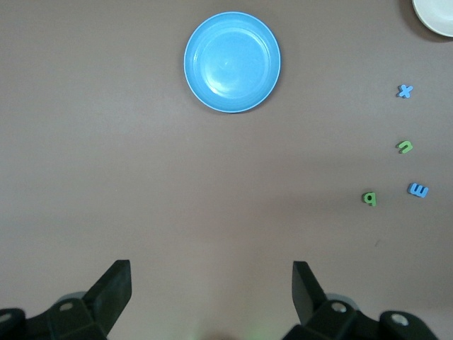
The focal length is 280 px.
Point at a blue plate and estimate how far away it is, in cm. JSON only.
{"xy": [231, 56], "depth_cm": 57.7}
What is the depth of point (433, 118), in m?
0.585
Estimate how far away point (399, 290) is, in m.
0.649
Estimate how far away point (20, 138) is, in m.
0.632
